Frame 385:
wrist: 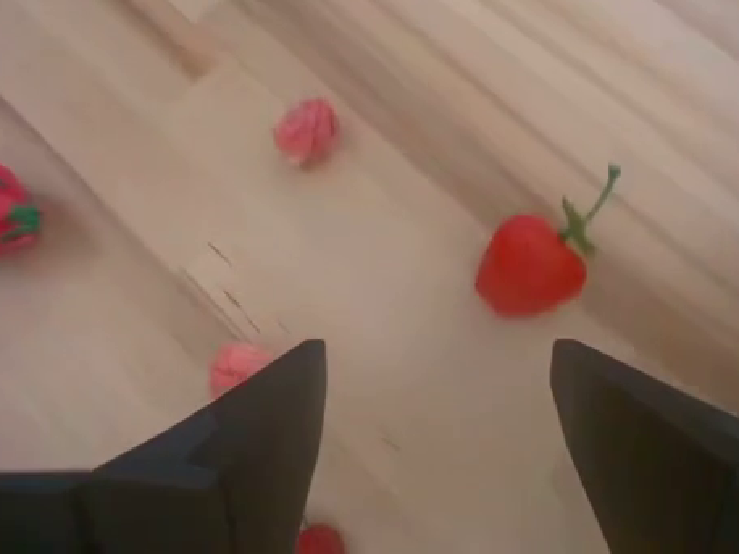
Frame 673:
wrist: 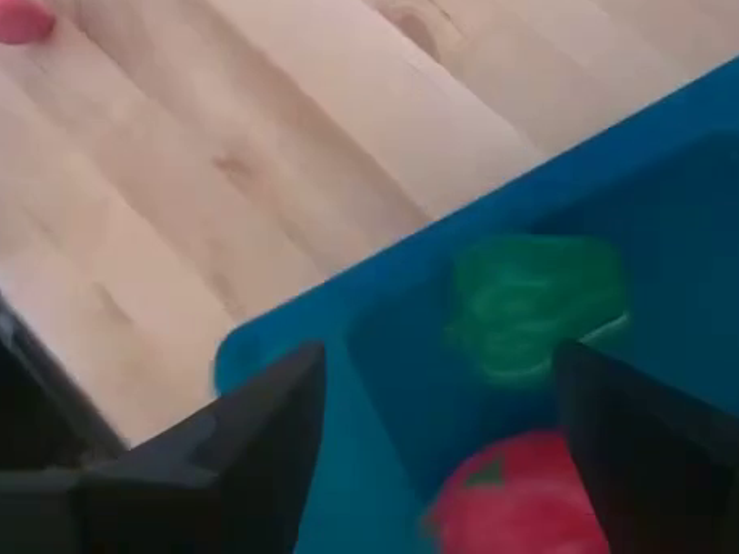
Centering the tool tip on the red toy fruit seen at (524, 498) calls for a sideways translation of 28 mm to the right.
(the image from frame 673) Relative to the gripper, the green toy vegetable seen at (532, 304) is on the right.
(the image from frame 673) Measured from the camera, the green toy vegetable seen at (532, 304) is 164 mm away.
